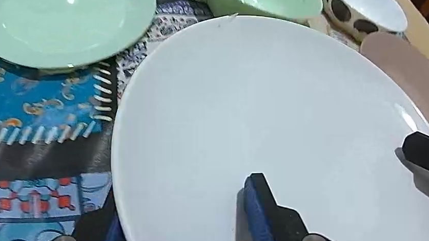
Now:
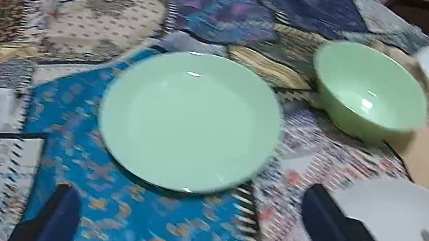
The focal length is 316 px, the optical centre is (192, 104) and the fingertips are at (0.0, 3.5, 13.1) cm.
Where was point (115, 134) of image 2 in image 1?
out of view
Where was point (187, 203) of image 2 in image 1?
[45, 83]
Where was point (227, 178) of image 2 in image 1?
[86, 56]
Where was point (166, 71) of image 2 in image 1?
out of view
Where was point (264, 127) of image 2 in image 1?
[135, 13]
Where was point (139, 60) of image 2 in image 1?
out of view
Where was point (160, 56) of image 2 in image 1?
out of view
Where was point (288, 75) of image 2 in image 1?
out of view
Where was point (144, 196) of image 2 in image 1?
[5, 77]
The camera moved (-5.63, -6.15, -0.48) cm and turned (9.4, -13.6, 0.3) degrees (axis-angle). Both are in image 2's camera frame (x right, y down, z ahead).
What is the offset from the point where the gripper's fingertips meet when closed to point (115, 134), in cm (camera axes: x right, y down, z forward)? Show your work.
In image 1: out of view, so can't triangulate
Estimated depth ≈ 29.7 cm
Right of the camera ≈ -7.4 cm
Down from the camera ≈ 2.9 cm
Offset = (right, down, depth) - fingertips = (-7.4, 2.9, 29.7) - (0.0, 3.5, 13.1) = (-7.4, -0.6, 16.6) cm
Between the fingers? no
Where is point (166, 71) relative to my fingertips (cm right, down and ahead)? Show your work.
In image 1: out of view, so can't triangulate
Estimated depth ≈ 36.8 cm
Right of the camera = (x - centre x) × depth / focal length = (166 - 192) × 36.8 / 316 = -3.0 cm
Down from the camera = (y - centre y) × depth / focal length = (71 - 104) × 36.8 / 316 = -3.8 cm
Offset = (right, down, depth) - fingertips = (-3.0, -3.8, 36.8) - (0.0, 3.5, 13.1) = (-3.0, -7.3, 23.7) cm
Between the fingers? no
